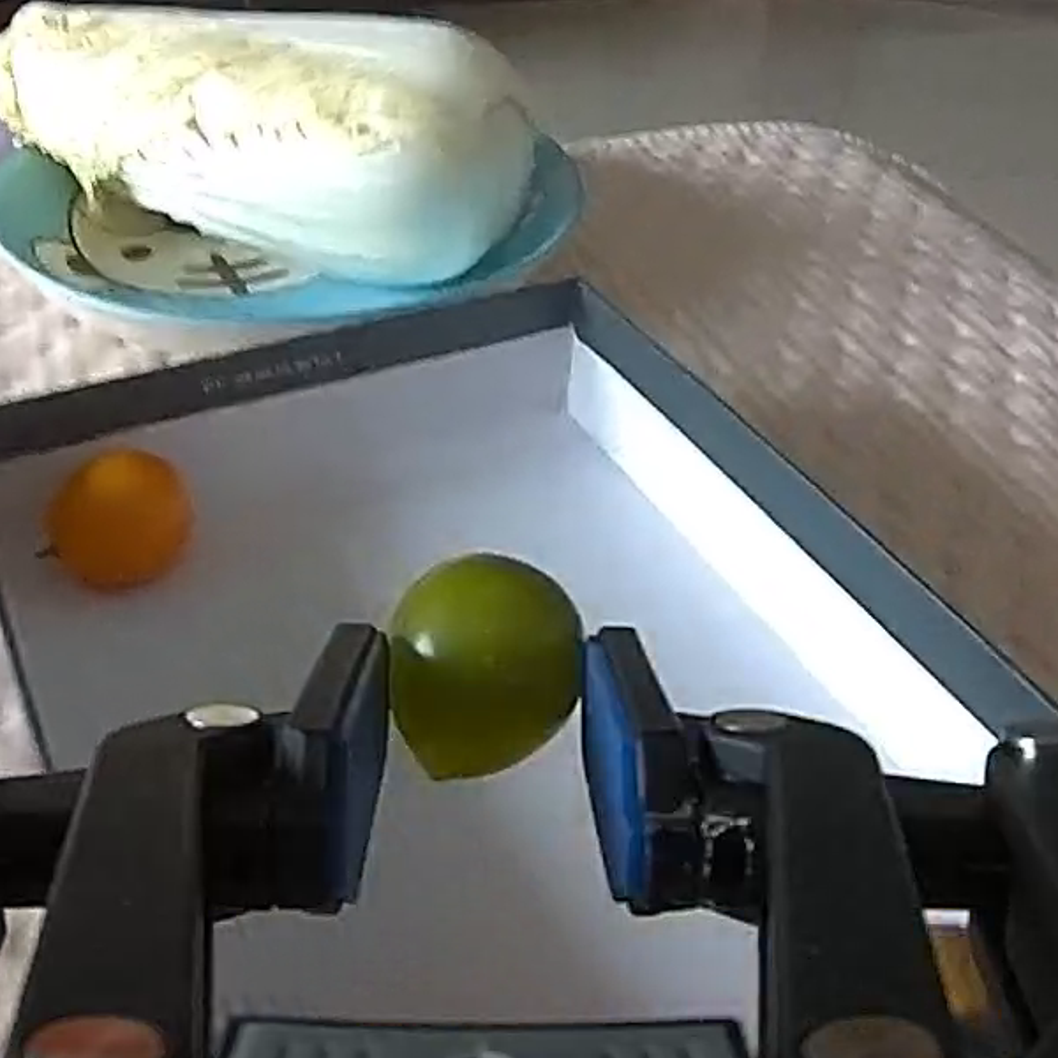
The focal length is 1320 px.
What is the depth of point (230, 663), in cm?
28.7
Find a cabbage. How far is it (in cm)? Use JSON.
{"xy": [281, 156], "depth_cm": 40.2}
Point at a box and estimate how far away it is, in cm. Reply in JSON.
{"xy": [819, 543], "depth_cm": 28.9}
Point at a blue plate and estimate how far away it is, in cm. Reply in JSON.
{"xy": [545, 235], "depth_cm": 42.5}
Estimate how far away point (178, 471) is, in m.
0.323
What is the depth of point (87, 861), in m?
0.079
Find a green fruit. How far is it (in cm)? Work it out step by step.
Pixel: (487, 688)
Edge pixels: (481, 553), (491, 774)
Size in pixels = √((491 - 481)² + (774 - 553)²) = 221 px
Real size ≈ 2.7 cm
Depth = focal length × real size / size in pixels = 1320 × 2.7 / 221 = 16.1 cm
